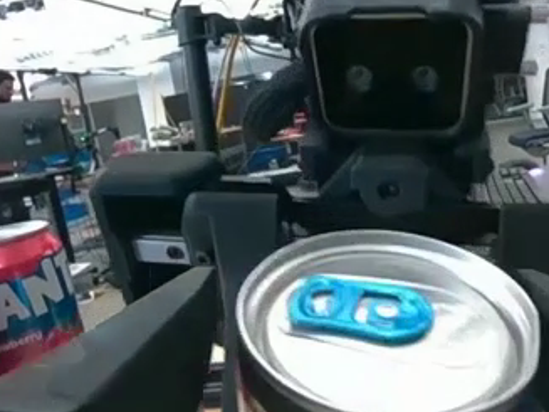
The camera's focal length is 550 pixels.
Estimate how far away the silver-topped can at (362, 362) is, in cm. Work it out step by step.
Physical size ≈ 4.6 cm
Edge pixels: (239, 362), (536, 362)
Size in the image = 536 − 239 = 297 px
Depth = focal length × physical size ÷ size in the image = 550 × 4.6 ÷ 297 = 8.5 cm
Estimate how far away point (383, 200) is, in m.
0.17
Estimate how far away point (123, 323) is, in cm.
7.8
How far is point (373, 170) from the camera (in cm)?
16.7
